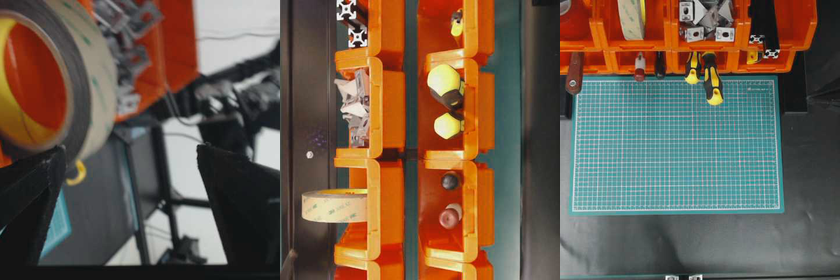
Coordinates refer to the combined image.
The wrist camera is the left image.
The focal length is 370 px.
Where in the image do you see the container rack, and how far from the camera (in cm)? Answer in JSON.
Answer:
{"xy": [175, 41], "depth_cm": 45.6}

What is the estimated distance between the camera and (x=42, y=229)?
0.13m

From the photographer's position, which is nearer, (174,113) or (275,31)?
(174,113)

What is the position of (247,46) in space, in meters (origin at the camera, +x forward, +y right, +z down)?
(1.873, 0.536, -0.470)

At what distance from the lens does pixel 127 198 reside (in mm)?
858

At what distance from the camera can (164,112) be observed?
421 mm

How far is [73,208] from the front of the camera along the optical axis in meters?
0.69

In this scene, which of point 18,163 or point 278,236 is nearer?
point 278,236

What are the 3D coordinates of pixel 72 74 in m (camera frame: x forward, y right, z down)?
(0.206, -0.037, -0.036)

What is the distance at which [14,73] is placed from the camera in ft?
0.92

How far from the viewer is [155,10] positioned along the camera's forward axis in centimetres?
34.1

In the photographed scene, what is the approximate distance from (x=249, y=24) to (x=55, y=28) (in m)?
1.83

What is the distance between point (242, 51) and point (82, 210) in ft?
4.74

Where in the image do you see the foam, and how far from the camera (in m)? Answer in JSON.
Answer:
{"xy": [76, 76], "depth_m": 0.205}

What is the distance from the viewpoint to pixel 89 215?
0.74 meters

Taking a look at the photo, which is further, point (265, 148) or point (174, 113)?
point (265, 148)

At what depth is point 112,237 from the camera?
2.650 ft

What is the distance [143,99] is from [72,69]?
0.18 metres

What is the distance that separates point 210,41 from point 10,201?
6.376ft
